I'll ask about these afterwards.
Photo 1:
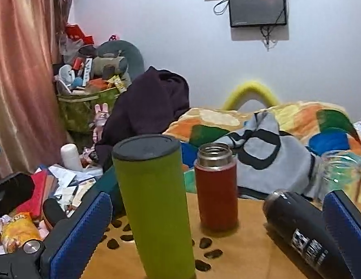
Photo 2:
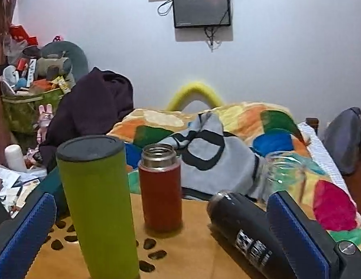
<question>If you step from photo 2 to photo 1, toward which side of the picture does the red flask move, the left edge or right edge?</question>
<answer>right edge</answer>
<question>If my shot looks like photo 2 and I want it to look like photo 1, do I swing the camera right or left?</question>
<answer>left</answer>
